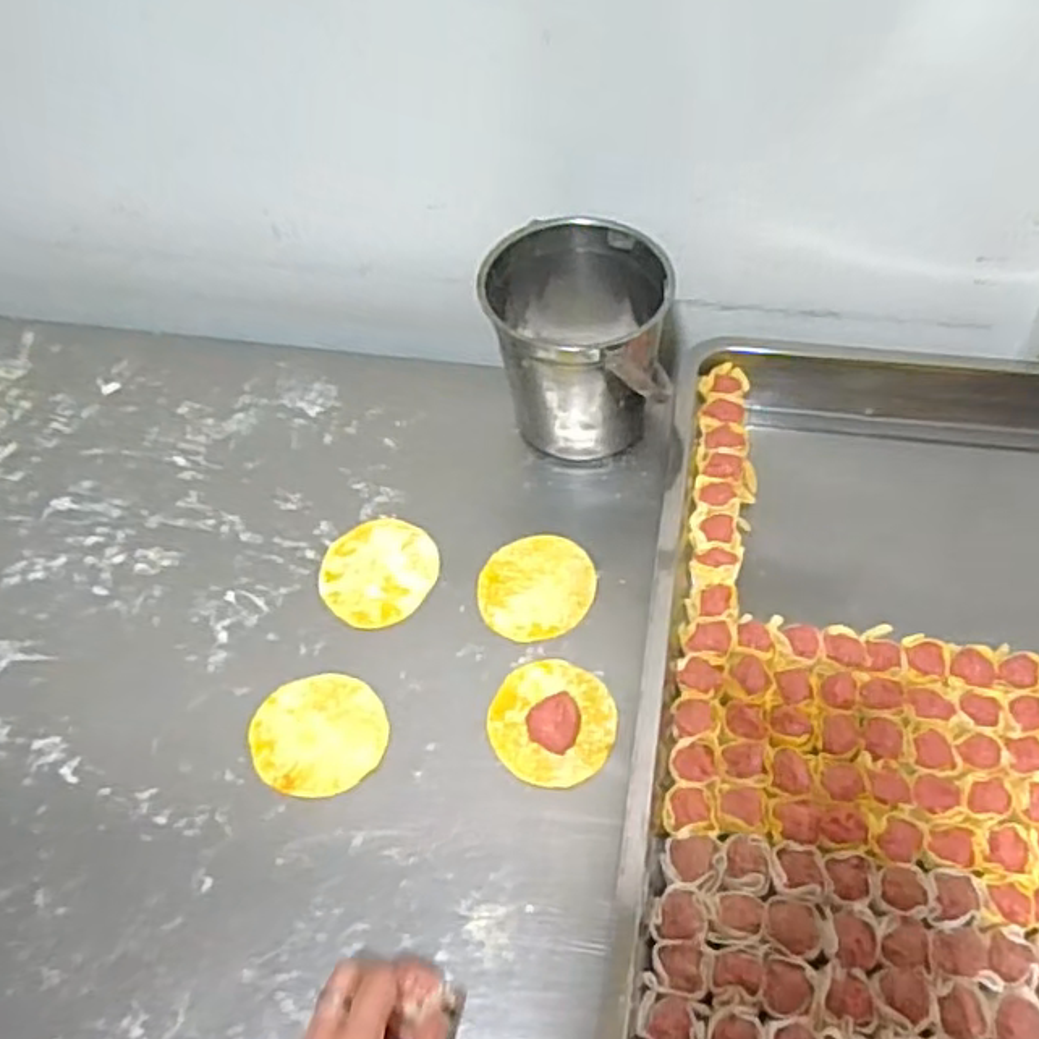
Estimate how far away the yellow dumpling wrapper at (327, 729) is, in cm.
59.0
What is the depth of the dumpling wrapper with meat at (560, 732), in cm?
59.0
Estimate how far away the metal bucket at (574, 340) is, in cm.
69.1
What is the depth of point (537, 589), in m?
0.651
